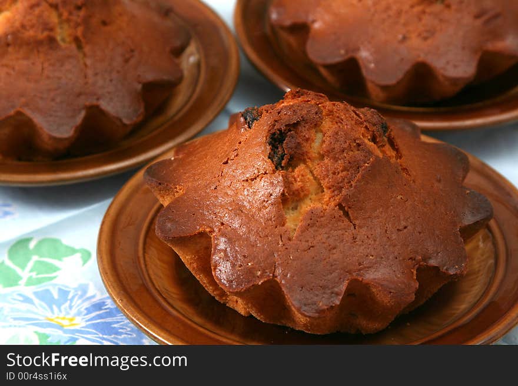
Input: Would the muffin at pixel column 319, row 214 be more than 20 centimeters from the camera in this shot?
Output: yes
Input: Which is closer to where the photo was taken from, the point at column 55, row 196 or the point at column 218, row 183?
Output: the point at column 218, row 183
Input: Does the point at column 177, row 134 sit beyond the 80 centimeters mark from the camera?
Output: no
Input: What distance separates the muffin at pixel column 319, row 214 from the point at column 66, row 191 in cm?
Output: 13.9 centimeters
